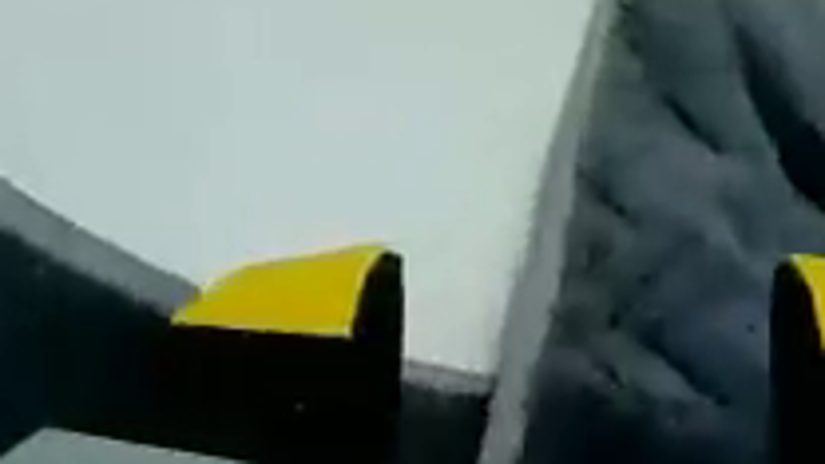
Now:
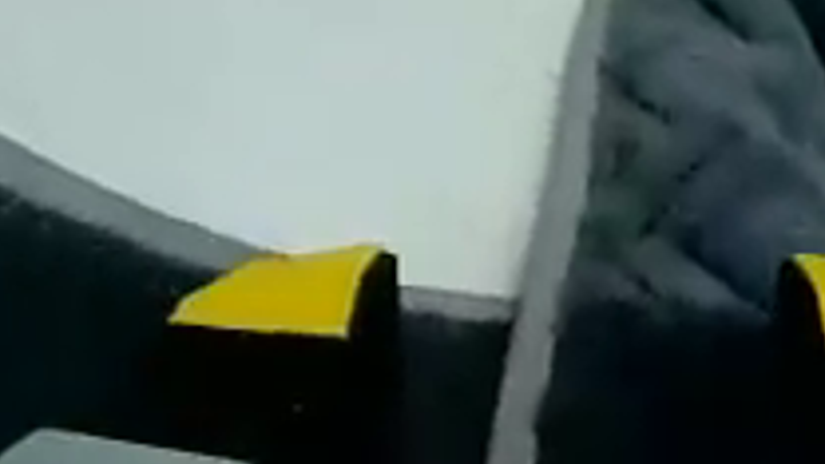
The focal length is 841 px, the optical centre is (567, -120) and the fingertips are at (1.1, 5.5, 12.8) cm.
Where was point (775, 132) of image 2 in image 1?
[734, 242]
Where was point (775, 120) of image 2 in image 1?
[735, 231]
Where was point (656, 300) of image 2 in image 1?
[621, 389]
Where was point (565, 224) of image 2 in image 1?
[538, 311]
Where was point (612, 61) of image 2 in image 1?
[589, 166]
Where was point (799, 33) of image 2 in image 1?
[766, 146]
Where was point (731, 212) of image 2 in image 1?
[691, 311]
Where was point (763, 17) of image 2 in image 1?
[732, 130]
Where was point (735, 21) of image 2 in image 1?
[706, 132]
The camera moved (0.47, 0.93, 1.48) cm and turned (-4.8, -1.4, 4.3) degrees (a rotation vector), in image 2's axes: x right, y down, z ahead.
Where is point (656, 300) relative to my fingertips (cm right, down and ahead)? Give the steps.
In image 1: (621, 389)
Lens distortion: too large to triangulate
Depth by eye ≈ 12.9 cm
Right of the camera ≈ 1.5 cm
Down from the camera ≈ 7.1 cm
Offset = (right, down, depth) − fingertips = (1.5, 7.1, 12.9) − (1.1, 5.5, 12.8) = (0.4, 1.6, 0.1) cm
Between the fingers? maybe
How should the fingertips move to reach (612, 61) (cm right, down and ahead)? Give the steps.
In image 1: (589, 166)
Lens distortion: too large to triangulate
Depth by eye ≈ 18.7 cm
Right of the camera = (x − centre x) × depth / focal length = (612 − 567) × 18.7 / 841 = 1.0 cm
Down from the camera = (y − centre y) × depth / focal length = (61 − (-120)) × 18.7 / 841 = 4.0 cm
Offset = (right, down, depth) − fingertips = (1.0, 4.0, 18.7) − (1.1, 5.5, 12.8) = (-0.1, -1.5, 5.9) cm
Between the fingers? no
